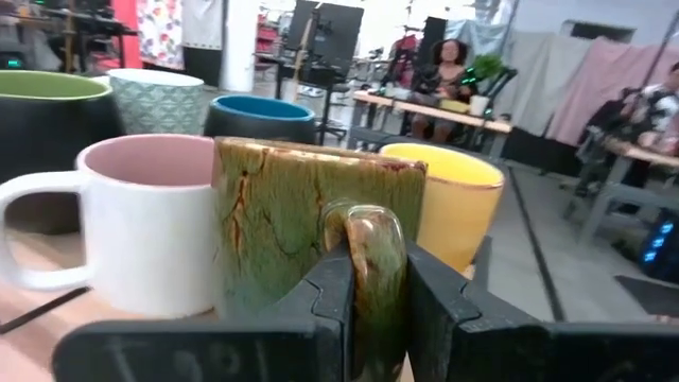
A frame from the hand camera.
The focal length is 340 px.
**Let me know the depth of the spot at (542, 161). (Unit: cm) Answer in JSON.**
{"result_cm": 390.5}

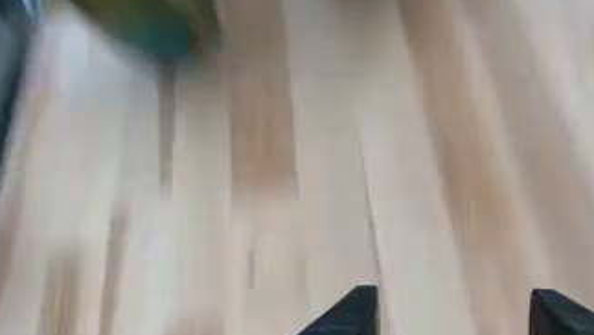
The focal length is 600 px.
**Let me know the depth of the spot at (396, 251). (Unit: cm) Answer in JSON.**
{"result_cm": 34.1}

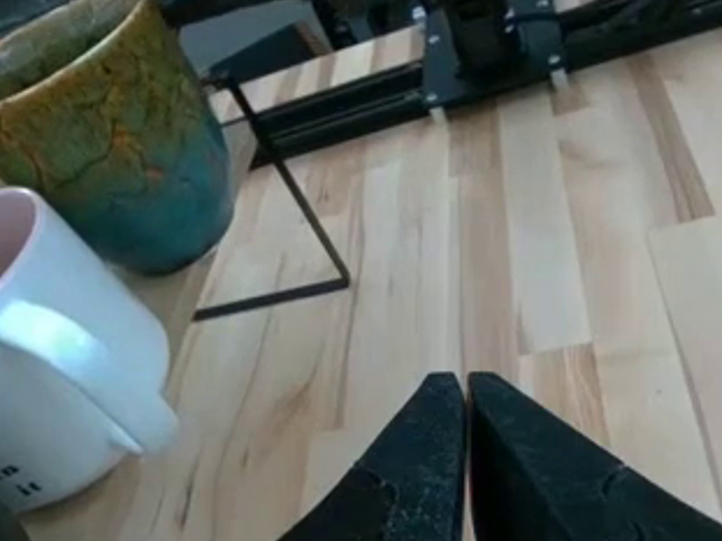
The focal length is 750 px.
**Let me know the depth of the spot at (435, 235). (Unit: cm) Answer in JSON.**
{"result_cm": 55.6}

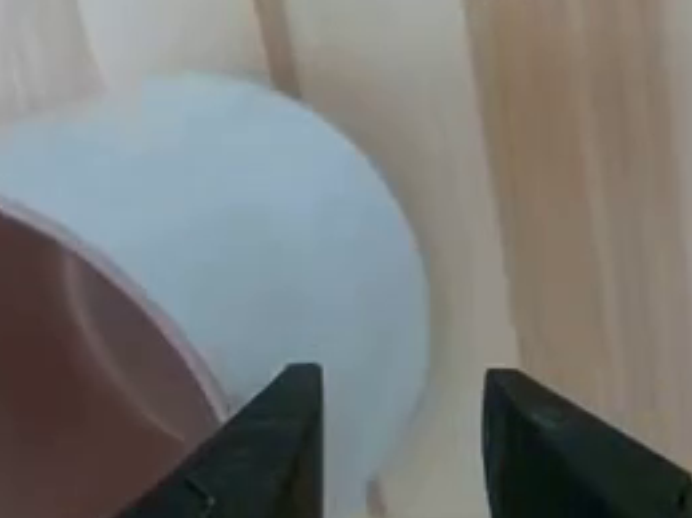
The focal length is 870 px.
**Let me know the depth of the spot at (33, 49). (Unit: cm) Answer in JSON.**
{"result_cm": 17.2}

